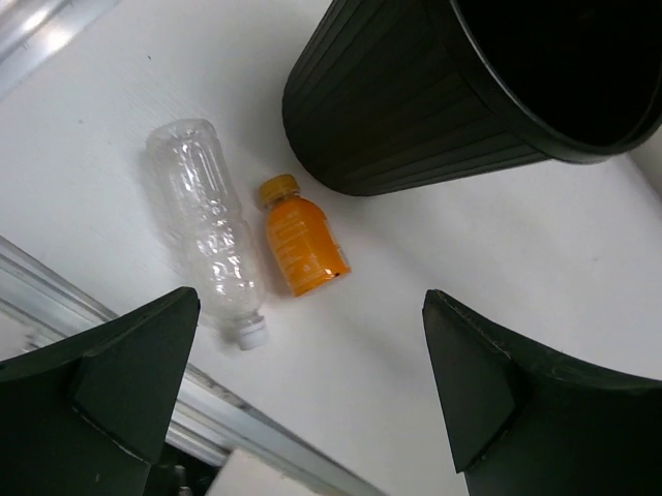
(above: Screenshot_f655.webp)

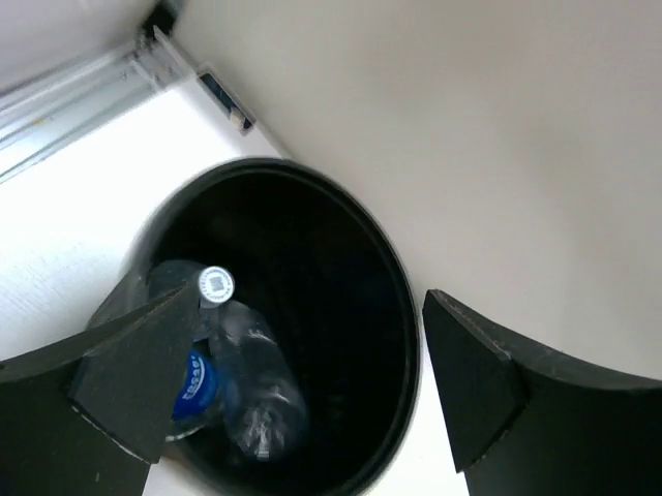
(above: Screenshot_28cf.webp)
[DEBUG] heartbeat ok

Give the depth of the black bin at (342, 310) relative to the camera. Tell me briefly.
0.393 meters.
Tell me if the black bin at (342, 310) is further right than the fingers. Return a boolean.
True
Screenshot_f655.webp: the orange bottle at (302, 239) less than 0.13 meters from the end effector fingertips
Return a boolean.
False
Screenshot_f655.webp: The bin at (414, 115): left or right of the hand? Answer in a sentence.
The answer is right.
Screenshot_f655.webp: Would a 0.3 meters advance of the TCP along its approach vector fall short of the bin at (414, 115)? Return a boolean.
False
